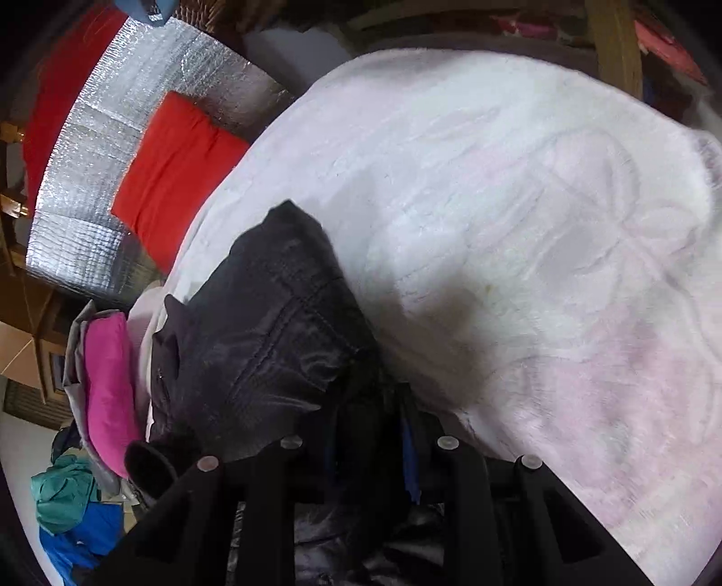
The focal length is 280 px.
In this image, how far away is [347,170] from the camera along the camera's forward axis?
0.613 feet

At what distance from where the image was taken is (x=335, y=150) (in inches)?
8.07

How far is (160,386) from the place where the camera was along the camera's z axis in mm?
269

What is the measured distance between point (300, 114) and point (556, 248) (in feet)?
1.17

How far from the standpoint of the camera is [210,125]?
0.46m

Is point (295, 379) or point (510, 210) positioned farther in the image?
point (295, 379)

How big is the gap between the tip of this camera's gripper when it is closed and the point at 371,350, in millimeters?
21

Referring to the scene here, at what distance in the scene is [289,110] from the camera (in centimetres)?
34.2

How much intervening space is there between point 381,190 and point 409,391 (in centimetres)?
12.2

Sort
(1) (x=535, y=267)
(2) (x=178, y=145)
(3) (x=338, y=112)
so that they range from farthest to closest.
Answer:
(2) (x=178, y=145), (3) (x=338, y=112), (1) (x=535, y=267)

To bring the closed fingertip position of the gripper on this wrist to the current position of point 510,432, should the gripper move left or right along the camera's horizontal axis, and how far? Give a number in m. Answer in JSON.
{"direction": "right", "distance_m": 0.053}

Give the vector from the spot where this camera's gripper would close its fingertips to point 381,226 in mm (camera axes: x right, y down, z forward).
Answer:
(8, -88, 24)

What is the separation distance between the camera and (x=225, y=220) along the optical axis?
31.7cm

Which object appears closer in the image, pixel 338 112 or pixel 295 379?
pixel 295 379

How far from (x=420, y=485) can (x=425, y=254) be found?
0.10 meters

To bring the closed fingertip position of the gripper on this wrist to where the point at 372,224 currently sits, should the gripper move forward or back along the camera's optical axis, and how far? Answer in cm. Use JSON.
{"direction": "forward", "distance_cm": 2.9}

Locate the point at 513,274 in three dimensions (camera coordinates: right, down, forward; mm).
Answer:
(62, -17, 103)

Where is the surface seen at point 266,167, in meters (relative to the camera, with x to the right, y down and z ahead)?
(-0.120, -0.181, 0.286)

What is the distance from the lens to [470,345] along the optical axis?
10.7cm

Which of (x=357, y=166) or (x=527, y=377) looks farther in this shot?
(x=357, y=166)

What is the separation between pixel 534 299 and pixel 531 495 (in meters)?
0.07

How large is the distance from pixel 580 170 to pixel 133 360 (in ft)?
2.30

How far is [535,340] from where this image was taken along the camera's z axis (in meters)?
0.09

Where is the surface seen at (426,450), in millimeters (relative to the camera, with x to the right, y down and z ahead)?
(18, 40, 74)

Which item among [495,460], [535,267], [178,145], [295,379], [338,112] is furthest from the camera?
[178,145]

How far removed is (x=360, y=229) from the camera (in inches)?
6.37

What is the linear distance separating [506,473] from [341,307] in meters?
0.11
